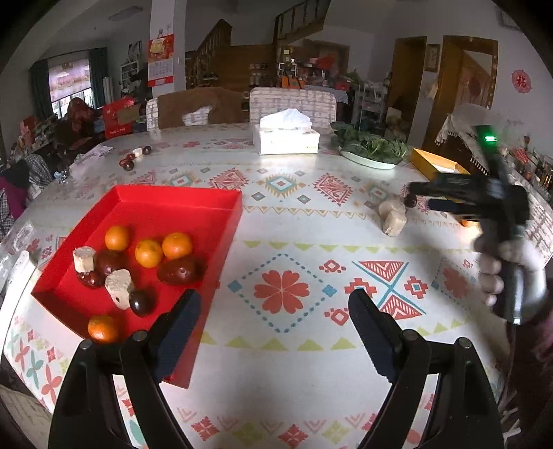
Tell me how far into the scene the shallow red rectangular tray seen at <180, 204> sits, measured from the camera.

0.295 m

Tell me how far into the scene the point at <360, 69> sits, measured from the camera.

3.370 m

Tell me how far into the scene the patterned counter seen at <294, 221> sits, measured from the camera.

0.290 m

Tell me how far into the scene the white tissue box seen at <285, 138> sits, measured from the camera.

0.434 m

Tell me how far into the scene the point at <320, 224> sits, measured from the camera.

0.288 m

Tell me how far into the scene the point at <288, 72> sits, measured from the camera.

2.143 m

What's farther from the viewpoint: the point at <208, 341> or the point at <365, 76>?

the point at <365, 76>

